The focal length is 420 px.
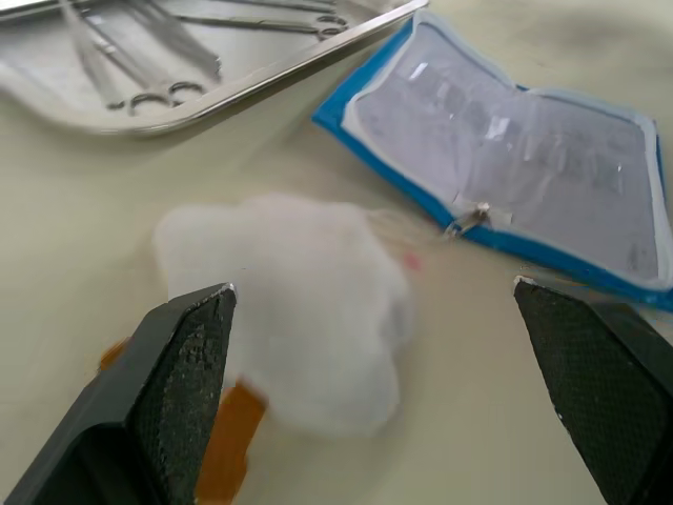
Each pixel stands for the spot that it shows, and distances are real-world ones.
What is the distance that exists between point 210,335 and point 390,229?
4.42 inches

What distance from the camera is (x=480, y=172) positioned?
0.701ft

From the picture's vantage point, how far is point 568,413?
0.078 metres

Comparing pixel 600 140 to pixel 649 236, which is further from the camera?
pixel 600 140

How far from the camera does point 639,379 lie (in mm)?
60

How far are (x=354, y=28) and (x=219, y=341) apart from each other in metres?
0.282

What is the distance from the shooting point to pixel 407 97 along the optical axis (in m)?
0.246

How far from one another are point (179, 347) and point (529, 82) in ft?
1.058

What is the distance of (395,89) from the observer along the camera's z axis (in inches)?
9.67

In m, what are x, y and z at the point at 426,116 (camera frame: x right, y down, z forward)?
(0.051, -0.079, 0.240)

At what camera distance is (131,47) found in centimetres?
26.8

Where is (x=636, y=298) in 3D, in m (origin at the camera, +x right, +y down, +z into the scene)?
(0.128, 0.020, 0.176)

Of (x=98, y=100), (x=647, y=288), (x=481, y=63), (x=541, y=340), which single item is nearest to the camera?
(x=541, y=340)

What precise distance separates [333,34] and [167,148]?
0.188m

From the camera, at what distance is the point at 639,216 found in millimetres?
212

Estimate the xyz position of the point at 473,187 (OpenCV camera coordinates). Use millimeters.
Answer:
(67, -32, 206)

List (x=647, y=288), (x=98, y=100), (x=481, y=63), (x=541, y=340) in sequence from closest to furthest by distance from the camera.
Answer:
(x=541, y=340), (x=647, y=288), (x=98, y=100), (x=481, y=63)

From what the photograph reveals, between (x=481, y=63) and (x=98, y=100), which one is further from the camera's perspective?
(x=481, y=63)

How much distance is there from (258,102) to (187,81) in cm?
4.9

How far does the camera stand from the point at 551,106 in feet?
0.899

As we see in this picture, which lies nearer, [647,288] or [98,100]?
[647,288]

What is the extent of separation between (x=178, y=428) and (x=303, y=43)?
0.295 m

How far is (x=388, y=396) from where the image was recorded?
122mm
